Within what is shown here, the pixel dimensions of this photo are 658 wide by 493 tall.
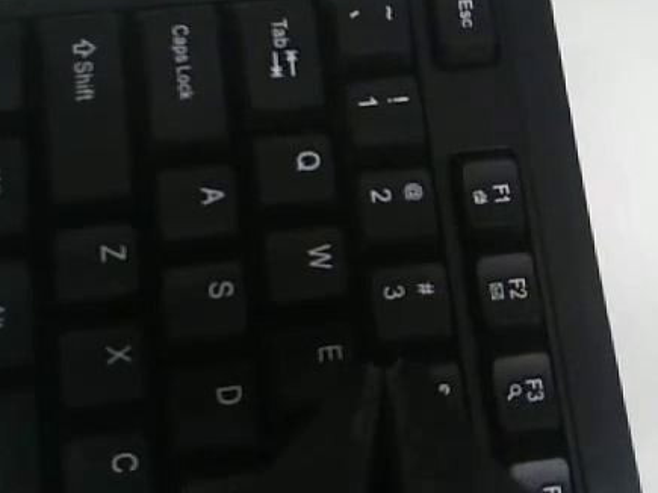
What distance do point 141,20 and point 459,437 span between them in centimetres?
10.5

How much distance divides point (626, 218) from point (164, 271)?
9.9 cm

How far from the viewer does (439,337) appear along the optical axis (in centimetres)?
14.0

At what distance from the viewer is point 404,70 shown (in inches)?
5.90

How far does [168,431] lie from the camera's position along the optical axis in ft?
0.446

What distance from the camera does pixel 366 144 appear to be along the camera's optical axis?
14.7cm

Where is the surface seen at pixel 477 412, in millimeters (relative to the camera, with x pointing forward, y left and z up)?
(138, -28, -31)

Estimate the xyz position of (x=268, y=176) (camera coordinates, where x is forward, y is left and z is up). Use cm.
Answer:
(14.5, 1.2, 1.4)

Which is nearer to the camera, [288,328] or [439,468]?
[439,468]

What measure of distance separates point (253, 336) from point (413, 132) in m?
0.051

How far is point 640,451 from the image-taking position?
152mm

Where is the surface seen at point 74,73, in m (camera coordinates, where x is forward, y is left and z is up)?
(0.148, 0.049, 0.033)

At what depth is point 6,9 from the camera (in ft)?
0.504

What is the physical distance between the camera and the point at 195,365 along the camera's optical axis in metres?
0.138

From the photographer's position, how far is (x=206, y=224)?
0.143 meters

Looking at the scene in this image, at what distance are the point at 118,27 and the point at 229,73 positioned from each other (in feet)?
0.077

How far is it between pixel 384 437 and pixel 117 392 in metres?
0.059

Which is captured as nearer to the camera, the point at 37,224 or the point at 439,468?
the point at 439,468

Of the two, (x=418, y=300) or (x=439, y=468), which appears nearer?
(x=439, y=468)

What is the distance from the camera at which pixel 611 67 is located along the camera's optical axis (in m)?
0.167

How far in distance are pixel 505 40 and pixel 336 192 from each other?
4.8 centimetres
